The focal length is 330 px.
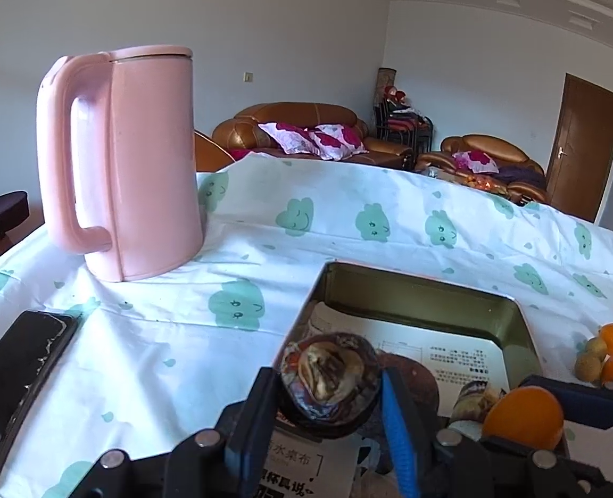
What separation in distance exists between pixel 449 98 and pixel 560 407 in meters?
4.727

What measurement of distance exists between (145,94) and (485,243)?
434mm

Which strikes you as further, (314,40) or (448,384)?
(314,40)

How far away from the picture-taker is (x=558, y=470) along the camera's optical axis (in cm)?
4.6

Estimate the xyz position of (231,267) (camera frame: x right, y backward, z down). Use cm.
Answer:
(-6.9, -29.4, 1.6)

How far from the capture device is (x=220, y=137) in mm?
2515

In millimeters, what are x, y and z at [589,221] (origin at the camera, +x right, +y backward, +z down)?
(3719, -3103, -542)

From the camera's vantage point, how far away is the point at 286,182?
414 millimetres

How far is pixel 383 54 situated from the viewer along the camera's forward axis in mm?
4209

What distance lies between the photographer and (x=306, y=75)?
3205mm

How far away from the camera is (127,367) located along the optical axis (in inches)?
6.97

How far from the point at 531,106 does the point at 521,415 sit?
463.7cm

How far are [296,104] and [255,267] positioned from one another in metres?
3.058

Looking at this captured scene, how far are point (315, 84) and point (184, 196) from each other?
11.669 feet

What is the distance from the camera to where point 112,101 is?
0.213 m

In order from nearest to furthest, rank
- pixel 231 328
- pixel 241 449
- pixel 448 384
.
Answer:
pixel 241 449 → pixel 448 384 → pixel 231 328

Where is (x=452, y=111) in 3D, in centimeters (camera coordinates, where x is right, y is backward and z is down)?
(195.0, -389.6, -196.1)

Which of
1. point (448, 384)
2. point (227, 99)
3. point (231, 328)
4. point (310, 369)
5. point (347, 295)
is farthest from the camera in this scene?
point (227, 99)

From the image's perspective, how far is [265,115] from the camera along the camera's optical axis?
104.17 inches

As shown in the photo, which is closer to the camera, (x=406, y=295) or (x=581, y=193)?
(x=406, y=295)

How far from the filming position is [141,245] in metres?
0.275

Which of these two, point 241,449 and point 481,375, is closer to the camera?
point 241,449

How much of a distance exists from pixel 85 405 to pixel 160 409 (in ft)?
0.181
